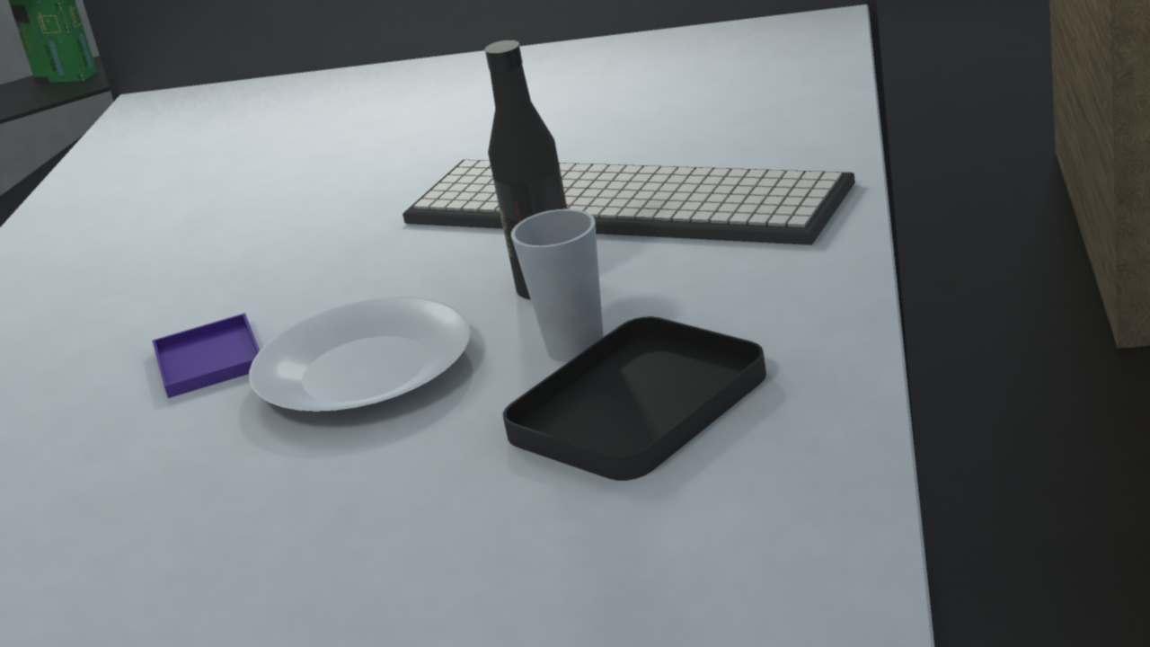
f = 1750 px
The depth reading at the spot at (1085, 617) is 2.33 m.
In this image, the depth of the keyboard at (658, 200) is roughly 1.68 m.
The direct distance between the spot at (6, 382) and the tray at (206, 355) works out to 0.19 m.
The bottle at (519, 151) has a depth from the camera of 1.51 m.
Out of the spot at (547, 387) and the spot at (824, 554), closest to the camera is the spot at (824, 554).
